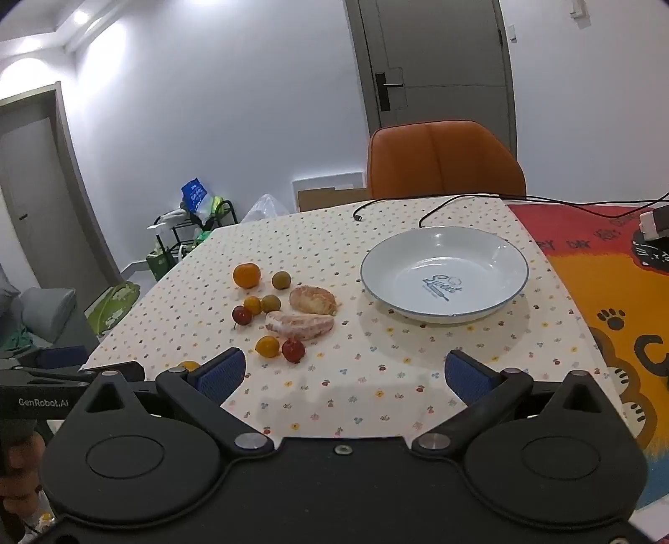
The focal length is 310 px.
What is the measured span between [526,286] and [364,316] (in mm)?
215

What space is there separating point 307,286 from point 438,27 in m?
1.763

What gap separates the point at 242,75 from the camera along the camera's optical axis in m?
1.578

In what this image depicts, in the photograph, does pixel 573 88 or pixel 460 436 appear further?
pixel 573 88

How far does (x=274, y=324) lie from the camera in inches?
14.10

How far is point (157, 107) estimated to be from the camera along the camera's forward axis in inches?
67.33

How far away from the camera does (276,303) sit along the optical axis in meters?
0.397

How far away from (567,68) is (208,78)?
6.540 feet

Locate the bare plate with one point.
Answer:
(494, 312)

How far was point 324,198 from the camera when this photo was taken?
1887mm

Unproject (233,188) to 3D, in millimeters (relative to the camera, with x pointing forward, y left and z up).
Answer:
(2000, 764, 604)

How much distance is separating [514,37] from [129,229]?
3213mm

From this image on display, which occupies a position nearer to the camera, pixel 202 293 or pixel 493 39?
pixel 202 293

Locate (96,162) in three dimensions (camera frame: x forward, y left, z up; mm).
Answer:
(1983, 2198, 1013)

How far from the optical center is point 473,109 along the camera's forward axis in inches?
59.76

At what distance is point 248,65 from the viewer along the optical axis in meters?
1.539

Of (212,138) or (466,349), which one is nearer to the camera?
(466,349)

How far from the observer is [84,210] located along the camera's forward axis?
2002 millimetres
